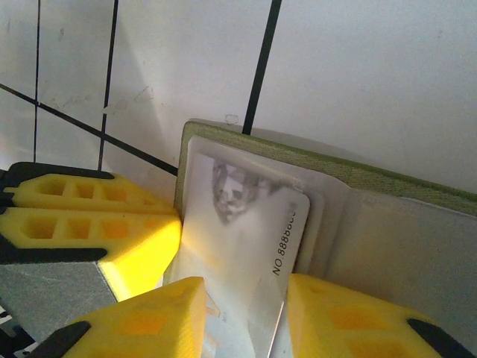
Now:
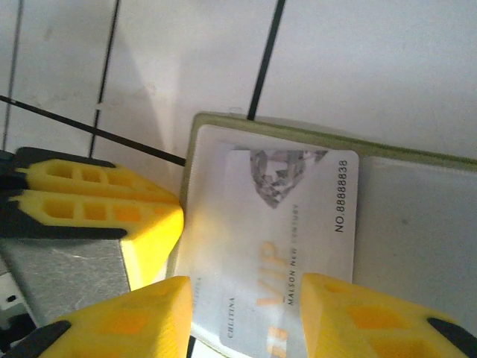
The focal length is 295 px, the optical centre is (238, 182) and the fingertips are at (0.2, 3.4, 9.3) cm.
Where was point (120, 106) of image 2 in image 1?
[123, 110]
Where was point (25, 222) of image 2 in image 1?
[1, 245]
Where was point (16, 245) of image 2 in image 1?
out of view
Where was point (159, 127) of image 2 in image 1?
[159, 134]
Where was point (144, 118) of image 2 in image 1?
[144, 123]
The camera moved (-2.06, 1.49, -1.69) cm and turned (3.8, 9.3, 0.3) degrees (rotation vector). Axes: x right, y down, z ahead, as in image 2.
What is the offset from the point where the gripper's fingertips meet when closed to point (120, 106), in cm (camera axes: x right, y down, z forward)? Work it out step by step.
In image 1: (123, 110)
Lens distortion: small
Corrected for the turn = (123, 110) rotated by (-3.8, -9.3, -0.3) degrees = (65, 126)
Disparity in x = 65 − 120 = -55 px
Pixels from centre = 65 − 238 = -173 px
Depth = (focal length × move right − pixels from centre × move ahead) / disparity = (295 × (-2.06) − (-173) × (-1.69)) / (-55) = (-607.7 − 292.37) / (-55) = -900.07 / (-55) = 16.4 cm
Right of the camera = (x − centre x) × depth / focal length = (120 − 238) × 16.4 / 295 = -6.6 cm
Down from the camera = (y − centre y) × depth / focal length = (106 − 182) × 16.4 / 295 = -4.2 cm
From the fingertips = (right, down, depth) − fingertips = (-6.6, -4.2, 16.4) − (0.2, 3.4, 9.3) = (-6.8, -7.6, 7.1) cm
Is that point where the fingertips would close? no
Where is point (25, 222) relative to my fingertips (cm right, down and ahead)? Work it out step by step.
In image 1: (1, 245)
Lens distortion: small
Corrected for the turn = (1, 245) rotated by (-3.8, -9.3, -0.3) degrees = (-96, 280)
Disparity in x = -96 − 25 = -121 px
Pixels from centre = -96 − 238 = -334 px
Depth = (focal length × move right − pixels from centre × move ahead) / disparity = (295 × (-2.06) − (-334) × (-1.69)) / (-121) = (-607.7 − 564.46) / (-121) = -1172.16 / (-121) = 9.7 cm
Right of the camera = (x − centre x) × depth / focal length = (25 − 238) × 9.7 / 295 = -7.0 cm
Down from the camera = (y − centre y) × depth / focal length = (222 − 182) × 9.7 / 295 = 1.3 cm
From the fingertips = (right, down, depth) − fingertips = (-7.0, 1.3, 9.7) − (0.2, 3.4, 9.3) = (-7.2, -2.1, 0.4) cm
Is that point where the fingertips would close? no
